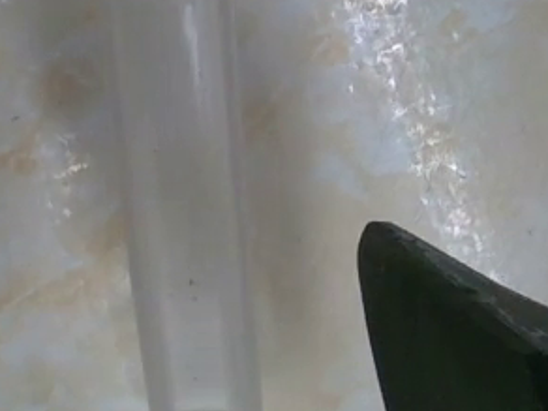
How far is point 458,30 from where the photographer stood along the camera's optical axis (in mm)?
188

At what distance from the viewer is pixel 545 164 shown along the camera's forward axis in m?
0.199

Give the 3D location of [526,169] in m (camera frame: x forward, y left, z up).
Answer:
(0.198, -0.057, 0.009)

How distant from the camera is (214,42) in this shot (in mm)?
182

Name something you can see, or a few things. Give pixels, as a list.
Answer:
- empty clear plastic scoop [175, 47]

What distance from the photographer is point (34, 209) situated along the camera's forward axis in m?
0.189

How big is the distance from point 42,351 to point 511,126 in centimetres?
12.4

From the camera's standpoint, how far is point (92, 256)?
0.636 feet

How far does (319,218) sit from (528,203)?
4.8cm

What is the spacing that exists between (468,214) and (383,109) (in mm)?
32

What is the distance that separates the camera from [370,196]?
196mm

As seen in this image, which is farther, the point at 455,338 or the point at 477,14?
the point at 477,14

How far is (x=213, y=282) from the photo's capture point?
19.7 cm

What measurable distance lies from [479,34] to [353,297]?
0.222 feet

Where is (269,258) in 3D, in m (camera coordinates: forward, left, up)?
(0.198, 0.002, -0.012)

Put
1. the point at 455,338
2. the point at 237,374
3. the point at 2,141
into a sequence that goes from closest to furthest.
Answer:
the point at 455,338
the point at 2,141
the point at 237,374

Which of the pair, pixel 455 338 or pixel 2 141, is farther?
pixel 2 141

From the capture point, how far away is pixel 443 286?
116 mm
